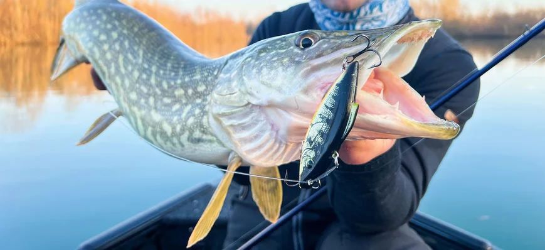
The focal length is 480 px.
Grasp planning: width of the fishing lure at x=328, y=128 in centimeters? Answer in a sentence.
The real-world width of the fishing lure at x=328, y=128 is close to 3.6 centimetres.

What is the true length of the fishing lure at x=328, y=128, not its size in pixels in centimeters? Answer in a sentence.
At full length, the fishing lure at x=328, y=128 measures close to 13.0 centimetres.

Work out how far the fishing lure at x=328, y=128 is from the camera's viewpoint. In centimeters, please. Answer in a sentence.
Relative to the camera, the fishing lure at x=328, y=128 sits at a depth of 45.7 centimetres.

